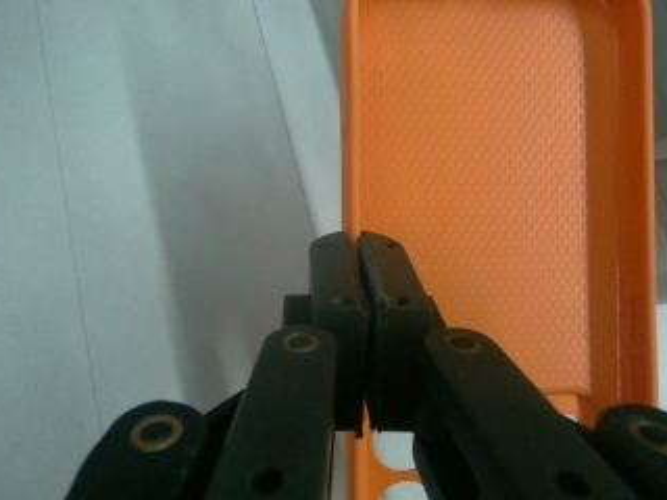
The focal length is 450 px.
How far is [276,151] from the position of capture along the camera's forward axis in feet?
0.64

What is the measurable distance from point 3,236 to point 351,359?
0.12m

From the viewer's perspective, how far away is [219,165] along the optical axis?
180mm

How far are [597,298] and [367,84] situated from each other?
0.237ft

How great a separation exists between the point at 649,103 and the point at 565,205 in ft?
0.09

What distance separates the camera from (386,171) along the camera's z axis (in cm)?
10.1

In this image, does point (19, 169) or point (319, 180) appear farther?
point (319, 180)

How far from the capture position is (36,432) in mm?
124

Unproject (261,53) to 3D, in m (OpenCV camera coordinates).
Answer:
(-0.034, -0.092, 0.209)

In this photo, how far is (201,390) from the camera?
151 mm

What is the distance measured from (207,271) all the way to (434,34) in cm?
10.9

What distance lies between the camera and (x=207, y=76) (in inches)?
7.48

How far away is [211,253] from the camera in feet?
0.55

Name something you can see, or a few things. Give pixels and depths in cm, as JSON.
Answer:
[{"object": "orange phone case", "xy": [484, 188], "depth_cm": 10.3}]

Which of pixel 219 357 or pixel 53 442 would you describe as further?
pixel 219 357

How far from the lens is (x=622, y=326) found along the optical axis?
4.23 inches

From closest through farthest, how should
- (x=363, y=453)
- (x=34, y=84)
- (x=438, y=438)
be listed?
(x=438, y=438) < (x=363, y=453) < (x=34, y=84)

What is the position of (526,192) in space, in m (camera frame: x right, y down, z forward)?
(0.043, -0.013, 0.104)
